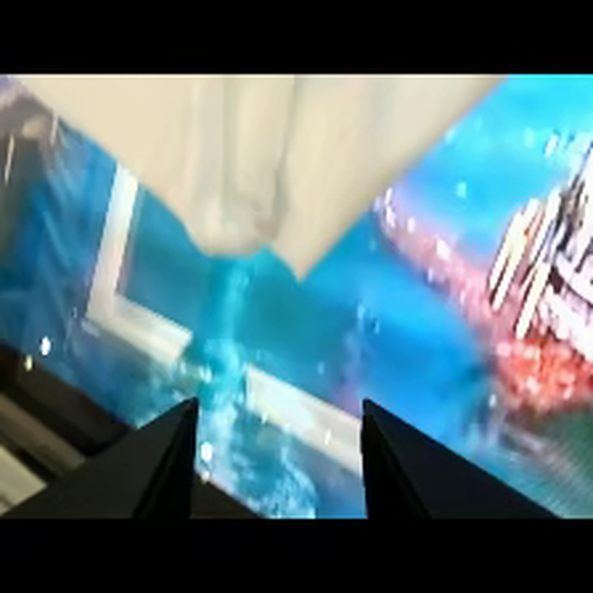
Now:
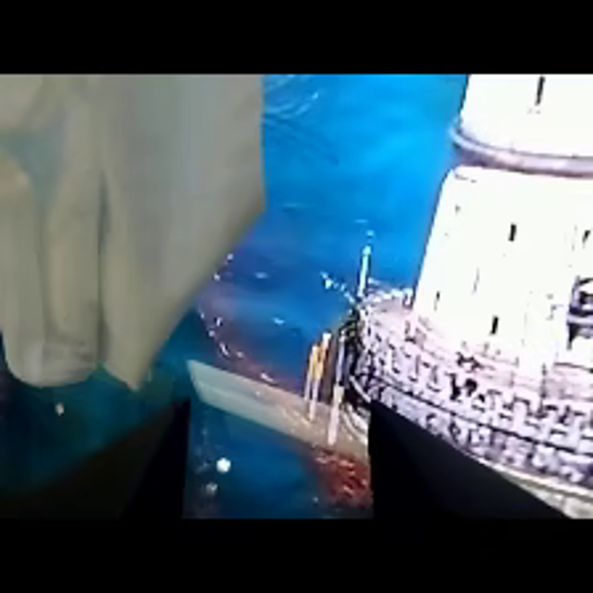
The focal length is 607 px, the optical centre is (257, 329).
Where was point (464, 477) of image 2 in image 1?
on the gripper
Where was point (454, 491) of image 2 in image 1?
on the gripper
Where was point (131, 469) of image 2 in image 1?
on the gripper
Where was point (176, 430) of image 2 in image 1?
on the gripper
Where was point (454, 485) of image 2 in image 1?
on the gripper
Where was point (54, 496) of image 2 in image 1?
on the gripper
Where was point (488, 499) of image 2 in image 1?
on the gripper
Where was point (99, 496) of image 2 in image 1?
on the gripper
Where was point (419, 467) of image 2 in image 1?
on the gripper
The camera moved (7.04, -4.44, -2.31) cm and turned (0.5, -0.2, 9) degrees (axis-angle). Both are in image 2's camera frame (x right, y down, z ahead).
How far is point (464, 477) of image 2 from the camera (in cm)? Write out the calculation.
In image 1: it moves with the camera, so can't triangulate
Depth by eye ~ 11.7 cm
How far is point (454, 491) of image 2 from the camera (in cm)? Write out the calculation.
In image 1: it moves with the camera, so can't triangulate
Depth by eye ~ 11.2 cm
